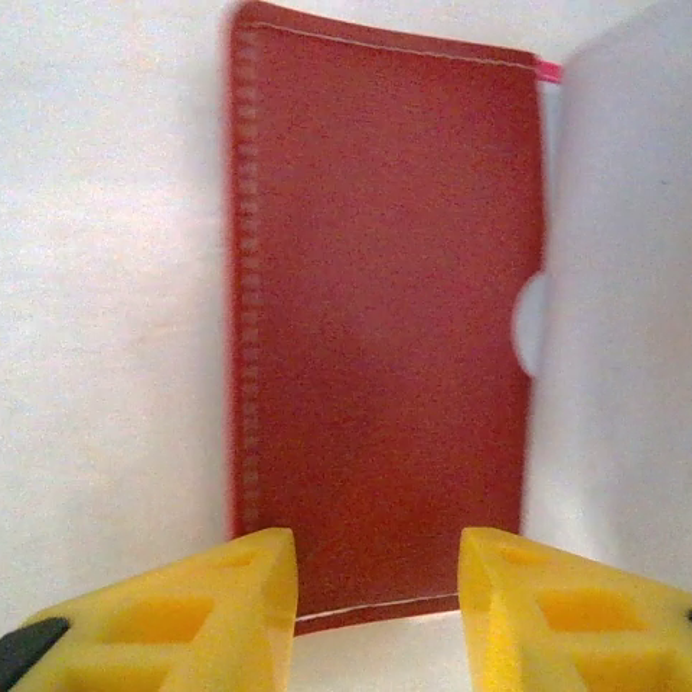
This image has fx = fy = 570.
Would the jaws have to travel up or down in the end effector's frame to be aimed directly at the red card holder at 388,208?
Up.

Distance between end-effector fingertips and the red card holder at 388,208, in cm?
Approximately 6.3 centimetres.

